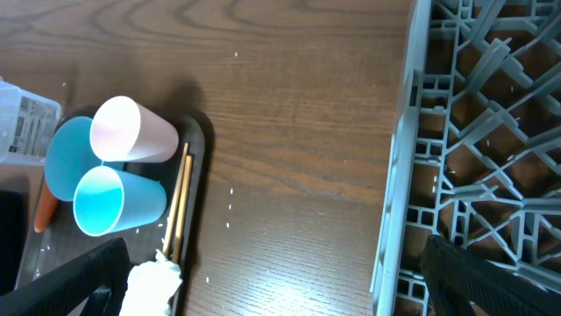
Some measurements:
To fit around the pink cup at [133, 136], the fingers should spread 7 cm.
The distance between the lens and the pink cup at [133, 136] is 32 cm.
